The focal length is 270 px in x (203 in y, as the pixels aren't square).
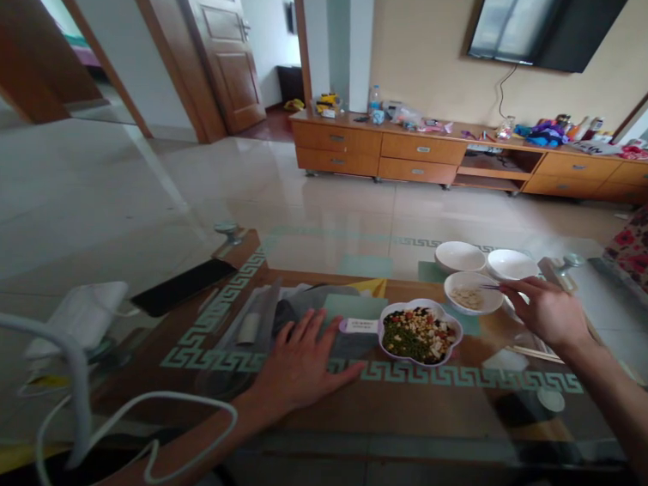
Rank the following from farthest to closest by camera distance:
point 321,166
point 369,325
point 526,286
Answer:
point 321,166 → point 369,325 → point 526,286

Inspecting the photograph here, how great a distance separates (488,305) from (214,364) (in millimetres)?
489

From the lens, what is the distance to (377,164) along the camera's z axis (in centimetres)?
168.0

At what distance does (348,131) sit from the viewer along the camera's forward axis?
1570 mm

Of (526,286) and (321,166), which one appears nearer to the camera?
(526,286)

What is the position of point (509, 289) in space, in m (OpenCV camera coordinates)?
(0.289, 0.102, 0.369)

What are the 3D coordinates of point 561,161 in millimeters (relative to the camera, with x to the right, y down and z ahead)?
(1488, -694, 1325)

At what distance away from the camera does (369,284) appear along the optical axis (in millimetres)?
918

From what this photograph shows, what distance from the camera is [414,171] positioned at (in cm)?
163.4

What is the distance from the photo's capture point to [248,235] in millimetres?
904

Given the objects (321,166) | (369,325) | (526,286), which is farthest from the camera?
(321,166)

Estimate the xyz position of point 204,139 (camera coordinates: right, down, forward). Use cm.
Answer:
(-93.9, -114.5, 253.8)

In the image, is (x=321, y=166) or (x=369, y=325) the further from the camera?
(x=321, y=166)

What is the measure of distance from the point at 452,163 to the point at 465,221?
0.535 m

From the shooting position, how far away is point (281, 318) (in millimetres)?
762

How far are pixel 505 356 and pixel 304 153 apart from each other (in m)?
1.737

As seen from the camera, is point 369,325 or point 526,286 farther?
point 369,325

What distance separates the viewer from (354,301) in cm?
53.8

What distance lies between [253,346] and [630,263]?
5.060ft

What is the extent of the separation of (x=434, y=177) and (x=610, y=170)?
121.7cm

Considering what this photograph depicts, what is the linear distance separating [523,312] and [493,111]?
208.2 cm

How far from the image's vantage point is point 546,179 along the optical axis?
1.443 meters

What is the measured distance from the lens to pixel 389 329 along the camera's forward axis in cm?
46.7
